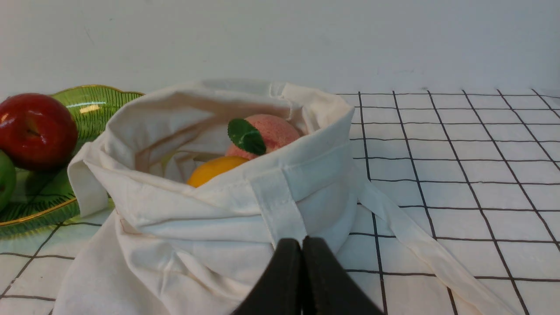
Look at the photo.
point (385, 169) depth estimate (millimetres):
418
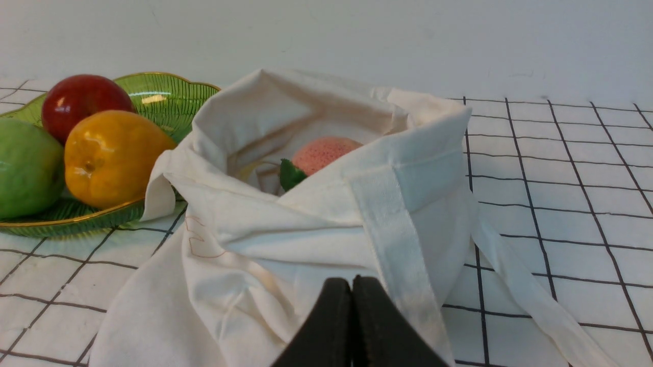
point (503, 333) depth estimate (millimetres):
291
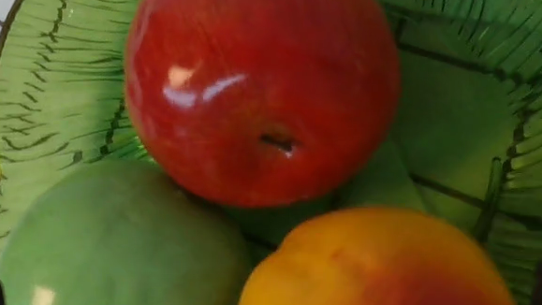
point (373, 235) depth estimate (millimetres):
189
